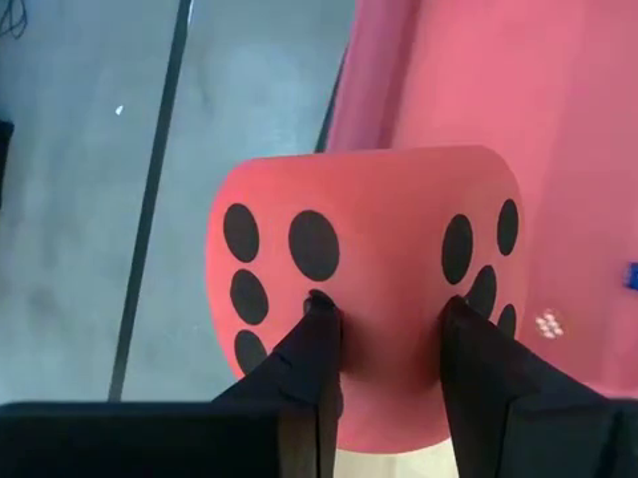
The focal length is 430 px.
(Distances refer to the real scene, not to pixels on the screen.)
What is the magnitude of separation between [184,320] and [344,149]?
1.349 metres

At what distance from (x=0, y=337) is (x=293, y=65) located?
1.840 m

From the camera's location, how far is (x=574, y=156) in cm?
24.1

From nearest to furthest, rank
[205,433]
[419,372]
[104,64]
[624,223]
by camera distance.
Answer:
[205,433] < [419,372] < [624,223] < [104,64]

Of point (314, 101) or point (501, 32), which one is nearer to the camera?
point (501, 32)

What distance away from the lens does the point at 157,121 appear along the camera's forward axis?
5.371 feet

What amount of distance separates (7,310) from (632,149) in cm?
244.9

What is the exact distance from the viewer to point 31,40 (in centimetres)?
214.6

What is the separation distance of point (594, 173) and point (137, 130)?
1739mm

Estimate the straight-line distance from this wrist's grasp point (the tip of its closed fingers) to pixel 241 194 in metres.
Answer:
0.053

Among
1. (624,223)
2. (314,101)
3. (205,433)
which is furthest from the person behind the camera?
(314,101)

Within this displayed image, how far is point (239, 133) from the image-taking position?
1.440m

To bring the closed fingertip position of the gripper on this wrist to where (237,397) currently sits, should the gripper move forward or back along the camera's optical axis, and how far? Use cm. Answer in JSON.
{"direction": "back", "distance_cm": 4.9}

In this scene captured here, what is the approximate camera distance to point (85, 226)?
180.7 centimetres

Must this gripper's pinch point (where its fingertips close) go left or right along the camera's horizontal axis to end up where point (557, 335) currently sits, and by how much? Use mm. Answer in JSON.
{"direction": "right", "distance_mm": 120}

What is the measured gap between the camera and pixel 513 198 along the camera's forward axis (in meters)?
0.130

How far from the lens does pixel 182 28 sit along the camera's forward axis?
5.368 ft

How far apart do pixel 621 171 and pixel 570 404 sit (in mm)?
226

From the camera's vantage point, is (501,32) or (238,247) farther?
(501,32)

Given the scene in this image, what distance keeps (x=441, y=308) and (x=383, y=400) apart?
2.7 centimetres

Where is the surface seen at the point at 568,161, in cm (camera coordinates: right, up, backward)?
(14.5, 4.5, -24.2)

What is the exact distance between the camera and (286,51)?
1381 millimetres

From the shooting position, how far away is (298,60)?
1.355m

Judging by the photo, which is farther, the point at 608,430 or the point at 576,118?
the point at 576,118

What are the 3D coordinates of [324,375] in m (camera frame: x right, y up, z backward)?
(0.001, -0.022, -0.069)

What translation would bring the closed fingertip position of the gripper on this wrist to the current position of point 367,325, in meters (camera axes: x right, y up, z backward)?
(-0.003, -0.001, 0.006)

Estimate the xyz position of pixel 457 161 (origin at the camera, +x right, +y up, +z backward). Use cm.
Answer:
(4.0, 2.2, -12.1)
